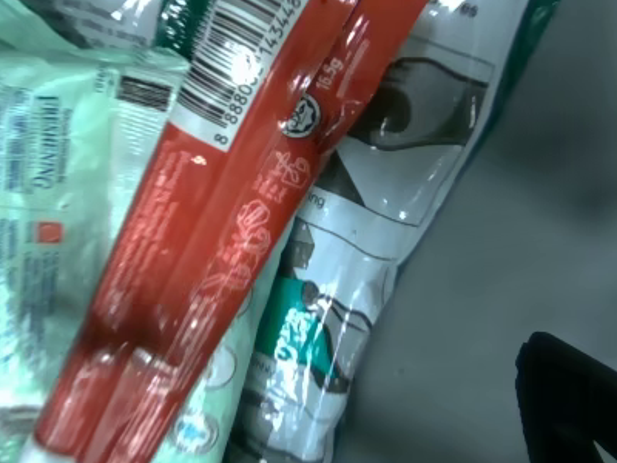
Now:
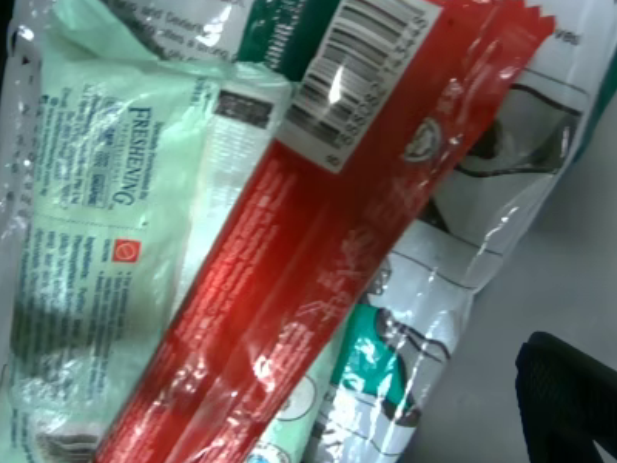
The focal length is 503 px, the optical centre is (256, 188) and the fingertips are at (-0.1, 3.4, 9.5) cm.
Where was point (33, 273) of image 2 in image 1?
out of view
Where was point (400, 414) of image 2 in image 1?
[328, 382]
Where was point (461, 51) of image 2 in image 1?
[335, 28]
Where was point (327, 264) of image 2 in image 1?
[225, 238]
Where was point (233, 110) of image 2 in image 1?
[135, 95]
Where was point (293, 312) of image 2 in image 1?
[198, 284]
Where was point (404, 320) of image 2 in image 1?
[328, 292]
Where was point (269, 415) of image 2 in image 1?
[186, 382]
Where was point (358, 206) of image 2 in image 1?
[248, 181]
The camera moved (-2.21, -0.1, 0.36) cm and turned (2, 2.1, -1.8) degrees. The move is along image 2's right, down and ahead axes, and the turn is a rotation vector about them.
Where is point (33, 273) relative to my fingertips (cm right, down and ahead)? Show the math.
In image 1: out of view, so can't triangulate
Depth by eye ≈ 10.0 cm
Right of the camera = (x − centre x) × depth ÷ focal length = (33 − 256) × 10.0 ÷ 503 = -4.4 cm
Down from the camera = (y − centre y) × depth ÷ focal length = (273 − 188) × 10.0 ÷ 503 = 1.7 cm
Offset = (right, down, depth) − fingertips = (-4.4, 1.7, 10.0) − (-0.1, 3.4, 9.5) = (-4.3, -1.7, 0.5) cm
Would the fingertips close on that exact spot? maybe
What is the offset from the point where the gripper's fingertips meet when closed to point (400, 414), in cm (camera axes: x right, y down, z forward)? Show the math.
In image 1: (328, 382)
Lens distortion: small
With the camera's turn undone = (328, 382) rotated by (-2, -2.1, 1.8) degrees = (304, 403)
Shift in x = 304 − 400 = -96 px
Pixels from centre = 304 − 256 = 48 px
Depth = (focal length × move right − pixels from centre × move ahead) ÷ shift = (503 × (-2.21) − 48 × 0.36) ÷ (-96) = (-1111.63 − 17.28) ÷ (-96) = -1128.91 ÷ (-96) = 11.8 cm
Right of the camera = (x − centre x) × depth ÷ focal length = (400 − 256) × 11.8 ÷ 503 = 3.4 cm
Down from the camera = (y − centre y) × depth ÷ focal length = (414 − 188) × 11.8 ÷ 503 = 5.3 cm
Offset = (right, down, depth) − fingertips = (3.4, 5.3, 11.8) − (-0.1, 3.4, 9.5) = (3.5, 1.9, 2.3) cm
Would the fingertips close on that exact spot? no
